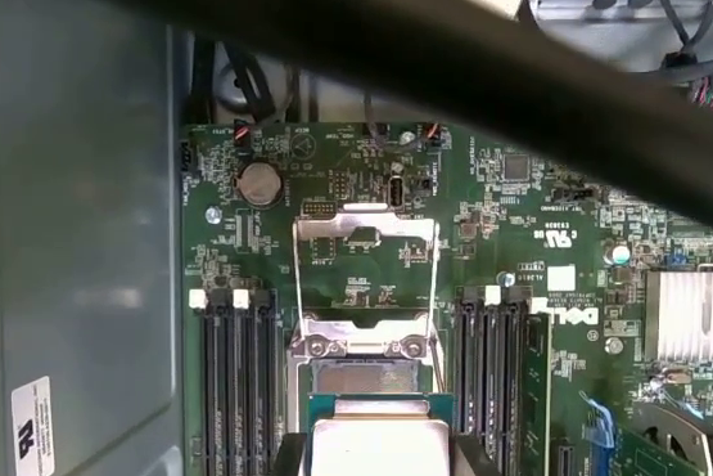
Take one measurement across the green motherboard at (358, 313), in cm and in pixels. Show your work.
Physical size ≈ 22.3 cm
Opposite edges: (185, 305), (672, 328)
Size in pixels = √((672 - 185)² + (328 - 305)²) = 488 px
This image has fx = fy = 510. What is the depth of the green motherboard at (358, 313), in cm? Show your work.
Depth = focal length · physical size / size in pixels = 510 · 22.3 / 488 = 23.3 cm
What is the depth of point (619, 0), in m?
0.245
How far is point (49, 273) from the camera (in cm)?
14.5
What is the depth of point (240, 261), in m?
0.248
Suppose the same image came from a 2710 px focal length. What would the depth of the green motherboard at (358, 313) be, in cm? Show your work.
Depth = focal length · physical size / size in pixels = 2710 · 22.3 / 488 = 123.8 cm
